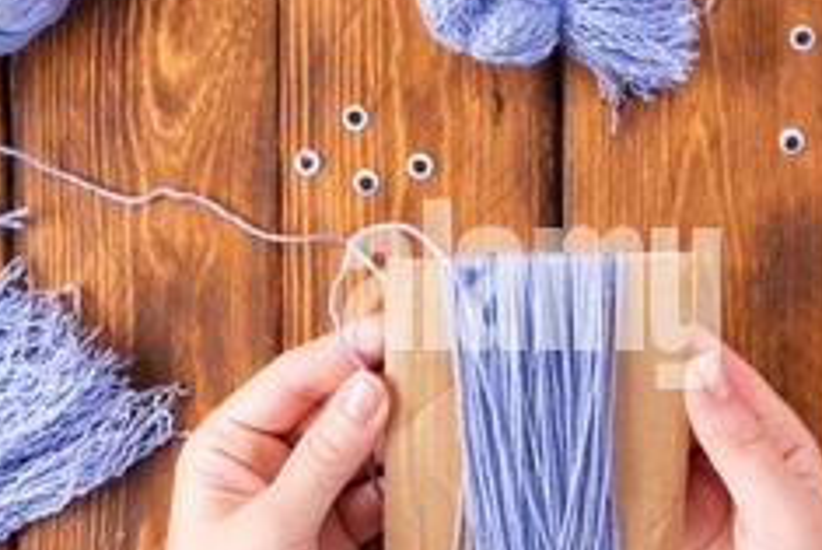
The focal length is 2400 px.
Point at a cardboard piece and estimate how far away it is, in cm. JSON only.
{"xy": [634, 415], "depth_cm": 75.1}
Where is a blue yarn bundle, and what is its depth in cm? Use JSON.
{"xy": [536, 415], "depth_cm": 74.6}
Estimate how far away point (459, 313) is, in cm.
74.3
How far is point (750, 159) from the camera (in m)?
0.827
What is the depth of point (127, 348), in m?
0.827
